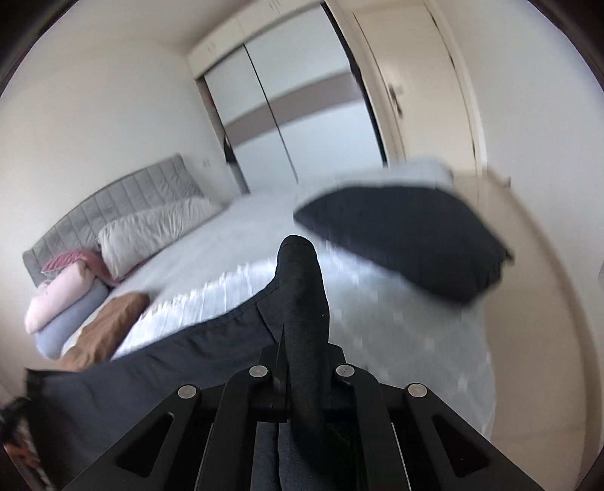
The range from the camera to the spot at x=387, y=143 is 1.7 meters.
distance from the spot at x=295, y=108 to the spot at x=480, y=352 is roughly 2.2 meters
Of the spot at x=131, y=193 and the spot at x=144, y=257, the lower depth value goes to the spot at x=144, y=257.
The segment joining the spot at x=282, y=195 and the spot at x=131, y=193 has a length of 1.3 meters.
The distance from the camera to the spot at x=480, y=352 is 0.2 meters.
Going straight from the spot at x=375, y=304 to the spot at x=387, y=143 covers 1.9 meters.
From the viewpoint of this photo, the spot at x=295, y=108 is 1.8 meters away.
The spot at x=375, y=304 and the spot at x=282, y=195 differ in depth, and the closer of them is the spot at x=375, y=304.
